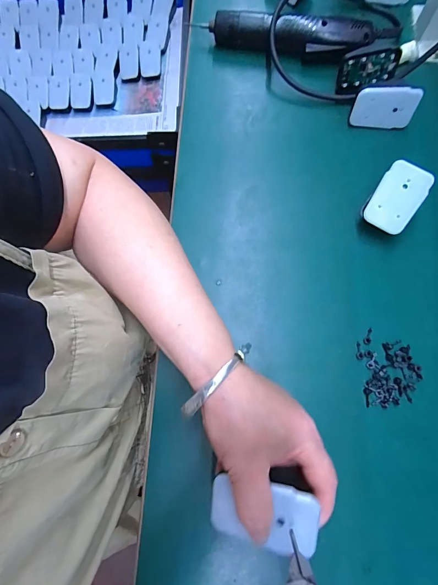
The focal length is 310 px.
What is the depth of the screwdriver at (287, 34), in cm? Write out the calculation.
Edge pixels: (195, 25), (375, 37)
Physical size parallel to the image plane ≈ 22.9 cm
Size in pixels = sqrt((375 - 195)^2 + (37 - 25)^2) = 180 px
Depth = focal length * physical size / size in pixels = 310 * 22.9 / 180 = 39.4 cm
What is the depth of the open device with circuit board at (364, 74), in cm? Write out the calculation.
Edge pixels: (336, 75), (398, 66)
Physical size parallel to the image plane ≈ 7.6 cm
Size in pixels = sqrt((398 - 336)^2 + (75 - 66)^2) = 63 px
Depth = focal length * physical size / size in pixels = 310 * 7.6 / 63 = 37.4 cm
